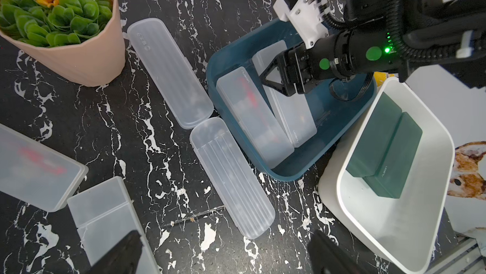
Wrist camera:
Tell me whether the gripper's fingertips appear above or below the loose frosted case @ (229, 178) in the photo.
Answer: Below
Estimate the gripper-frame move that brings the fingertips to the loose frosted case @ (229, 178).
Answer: Right: 0.4 cm, down: 13.3 cm and forward: 21.2 cm
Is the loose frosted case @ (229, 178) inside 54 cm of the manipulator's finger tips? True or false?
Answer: True
